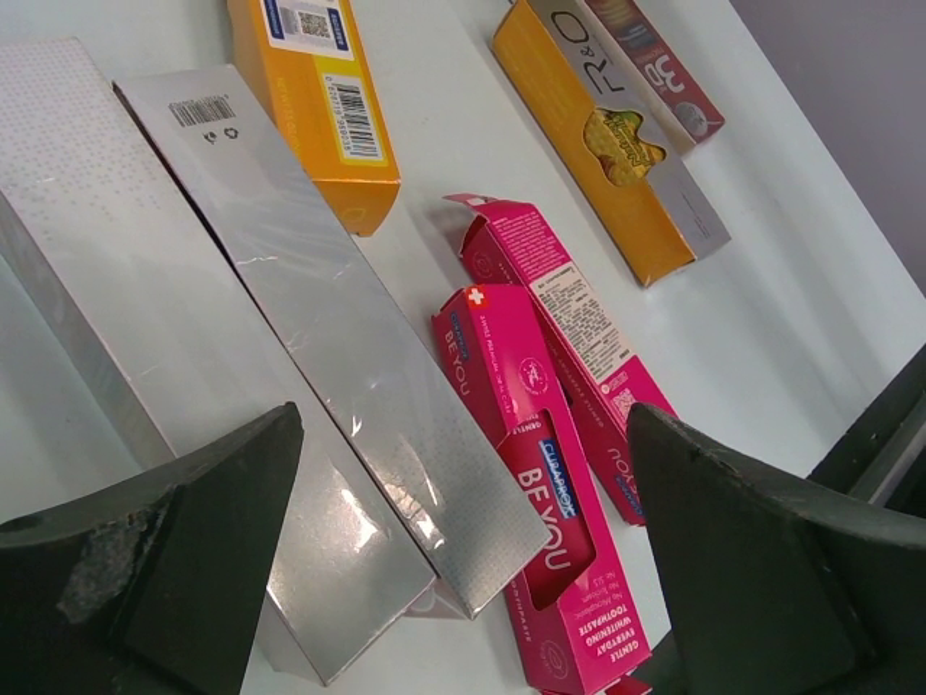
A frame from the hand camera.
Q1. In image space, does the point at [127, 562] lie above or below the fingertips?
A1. The point at [127, 562] appears below the fingertips in the photo.

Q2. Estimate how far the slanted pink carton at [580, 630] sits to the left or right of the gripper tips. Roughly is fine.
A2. Should be 0.04 m to the right.

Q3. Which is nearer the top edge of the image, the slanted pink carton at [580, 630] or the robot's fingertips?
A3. The robot's fingertips are nearer the top of the image than the slanted pink carton at [580, 630].

